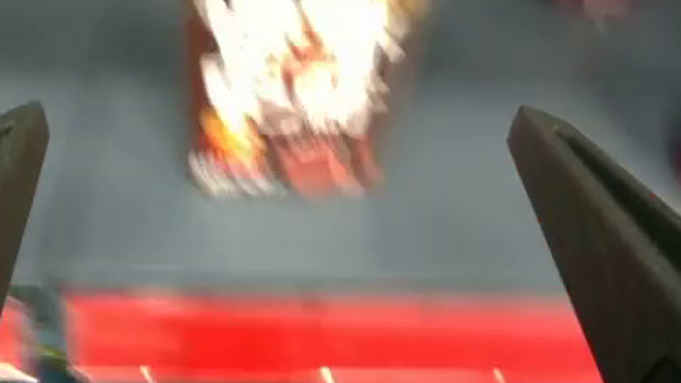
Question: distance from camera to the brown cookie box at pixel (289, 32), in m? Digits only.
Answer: 0.236

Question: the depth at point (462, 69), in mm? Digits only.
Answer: 377

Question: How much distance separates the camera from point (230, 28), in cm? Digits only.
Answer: 23.1

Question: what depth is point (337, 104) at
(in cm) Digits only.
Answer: 26.1

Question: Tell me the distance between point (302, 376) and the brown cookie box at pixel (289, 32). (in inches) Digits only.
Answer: 6.1

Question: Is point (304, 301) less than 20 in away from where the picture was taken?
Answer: yes

